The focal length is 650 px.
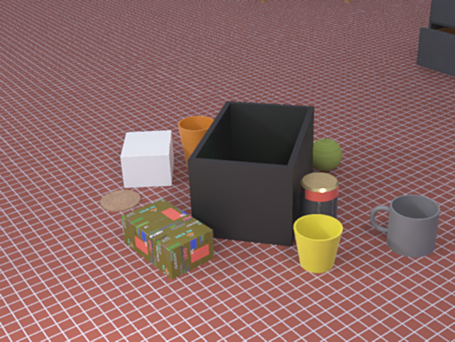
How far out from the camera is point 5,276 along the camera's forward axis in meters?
1.213

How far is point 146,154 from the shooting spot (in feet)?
4.784

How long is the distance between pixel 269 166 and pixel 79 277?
403 millimetres

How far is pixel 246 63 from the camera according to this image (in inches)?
87.85

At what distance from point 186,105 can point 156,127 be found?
17.0cm

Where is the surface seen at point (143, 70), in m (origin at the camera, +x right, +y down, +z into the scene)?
(-0.285, -0.337, 2.205)

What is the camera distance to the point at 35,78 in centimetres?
218.2

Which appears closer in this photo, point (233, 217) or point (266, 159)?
point (233, 217)

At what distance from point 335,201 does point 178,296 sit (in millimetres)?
353

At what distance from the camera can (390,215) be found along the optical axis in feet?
4.011

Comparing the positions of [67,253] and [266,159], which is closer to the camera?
[67,253]

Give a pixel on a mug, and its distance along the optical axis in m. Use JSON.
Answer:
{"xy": [407, 229], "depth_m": 1.195}

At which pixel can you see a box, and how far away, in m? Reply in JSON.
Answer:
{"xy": [168, 237], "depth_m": 1.191}

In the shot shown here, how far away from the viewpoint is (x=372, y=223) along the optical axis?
1.265m

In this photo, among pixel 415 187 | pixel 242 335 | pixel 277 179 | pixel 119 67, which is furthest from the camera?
pixel 119 67

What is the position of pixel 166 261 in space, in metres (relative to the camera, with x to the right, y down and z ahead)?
(-0.111, 0.162, 1.179)

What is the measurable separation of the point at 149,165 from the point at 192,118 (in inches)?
6.77

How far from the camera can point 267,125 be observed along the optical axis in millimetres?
1475

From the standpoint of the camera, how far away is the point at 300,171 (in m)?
1.292
